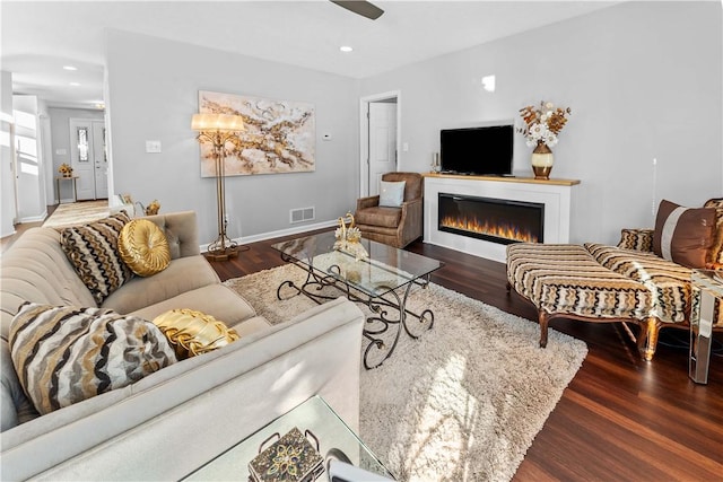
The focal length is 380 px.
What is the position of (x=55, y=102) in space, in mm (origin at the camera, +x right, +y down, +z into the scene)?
(-6984, -3176, 8742)

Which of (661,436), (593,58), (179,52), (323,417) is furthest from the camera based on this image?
(179,52)

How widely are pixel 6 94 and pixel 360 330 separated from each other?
7.43 meters

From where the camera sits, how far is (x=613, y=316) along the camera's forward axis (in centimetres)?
226

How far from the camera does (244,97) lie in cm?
482

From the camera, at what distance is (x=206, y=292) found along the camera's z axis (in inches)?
82.8

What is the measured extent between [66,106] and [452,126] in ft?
32.1

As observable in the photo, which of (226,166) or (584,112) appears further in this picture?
(226,166)

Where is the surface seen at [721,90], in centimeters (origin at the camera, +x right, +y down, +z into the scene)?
(273, -114, 290)

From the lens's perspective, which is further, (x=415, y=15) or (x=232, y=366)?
(x=415, y=15)

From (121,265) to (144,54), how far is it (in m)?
2.97

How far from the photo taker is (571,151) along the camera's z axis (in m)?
3.80

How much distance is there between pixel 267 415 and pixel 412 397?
1.11 meters

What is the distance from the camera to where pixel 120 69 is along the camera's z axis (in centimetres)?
393

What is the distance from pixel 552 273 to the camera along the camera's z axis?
242cm

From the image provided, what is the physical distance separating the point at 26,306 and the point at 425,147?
4.79m

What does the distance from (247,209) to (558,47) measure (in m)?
4.02

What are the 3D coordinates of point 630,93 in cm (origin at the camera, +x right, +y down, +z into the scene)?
(235, -129, 334)

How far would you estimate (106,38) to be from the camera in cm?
383

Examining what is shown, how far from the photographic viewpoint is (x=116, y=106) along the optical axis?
396cm

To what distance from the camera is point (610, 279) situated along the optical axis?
7.57 feet

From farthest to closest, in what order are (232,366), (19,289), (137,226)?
(137,226), (19,289), (232,366)

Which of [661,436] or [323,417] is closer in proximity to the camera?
[323,417]
